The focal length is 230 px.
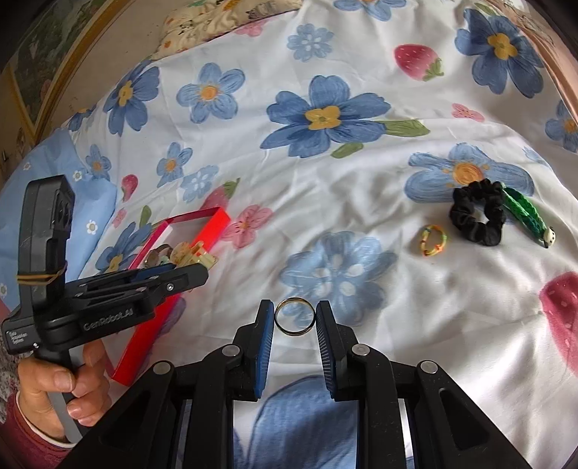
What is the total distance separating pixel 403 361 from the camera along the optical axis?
0.406ft

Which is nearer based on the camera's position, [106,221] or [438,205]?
[438,205]

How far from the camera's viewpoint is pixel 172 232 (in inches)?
16.92

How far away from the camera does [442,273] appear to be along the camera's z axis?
0.16m

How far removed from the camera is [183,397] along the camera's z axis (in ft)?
0.20

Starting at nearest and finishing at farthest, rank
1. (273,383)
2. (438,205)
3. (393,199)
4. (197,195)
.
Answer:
(273,383) → (438,205) → (393,199) → (197,195)

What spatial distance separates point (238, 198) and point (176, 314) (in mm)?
209

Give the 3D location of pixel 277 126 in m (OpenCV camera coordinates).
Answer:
(-0.027, -0.253, 0.497)

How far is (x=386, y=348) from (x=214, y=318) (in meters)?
0.17

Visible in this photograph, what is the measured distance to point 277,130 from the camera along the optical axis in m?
0.49

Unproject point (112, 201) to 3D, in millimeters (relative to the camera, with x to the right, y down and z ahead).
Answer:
(-658, -136, 674)

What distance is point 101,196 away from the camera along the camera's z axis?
627 mm

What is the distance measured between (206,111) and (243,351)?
588 mm

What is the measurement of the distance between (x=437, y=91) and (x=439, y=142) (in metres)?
0.22

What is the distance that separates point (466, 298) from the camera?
0.438ft

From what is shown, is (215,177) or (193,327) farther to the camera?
(215,177)

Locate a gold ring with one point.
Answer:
(294, 316)

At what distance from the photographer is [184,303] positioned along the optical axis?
0.26 metres
